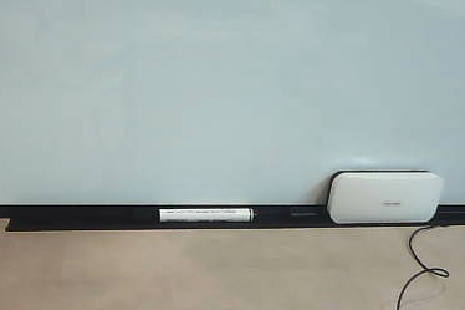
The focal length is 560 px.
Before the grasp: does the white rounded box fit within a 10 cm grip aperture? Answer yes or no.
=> Yes.
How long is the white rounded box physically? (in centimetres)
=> About 13.2 cm.
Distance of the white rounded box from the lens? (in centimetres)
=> About 64.1 cm.
